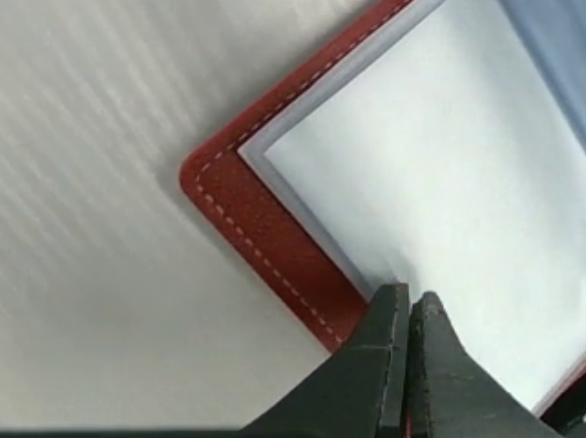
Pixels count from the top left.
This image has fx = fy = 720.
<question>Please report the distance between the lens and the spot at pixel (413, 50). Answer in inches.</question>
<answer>5.6</answer>
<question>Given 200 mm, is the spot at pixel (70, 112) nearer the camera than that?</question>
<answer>yes</answer>
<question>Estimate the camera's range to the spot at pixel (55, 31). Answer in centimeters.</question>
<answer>13.3</answer>
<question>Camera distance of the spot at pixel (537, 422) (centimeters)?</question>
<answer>7.6</answer>
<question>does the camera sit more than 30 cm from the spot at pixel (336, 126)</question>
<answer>no</answer>
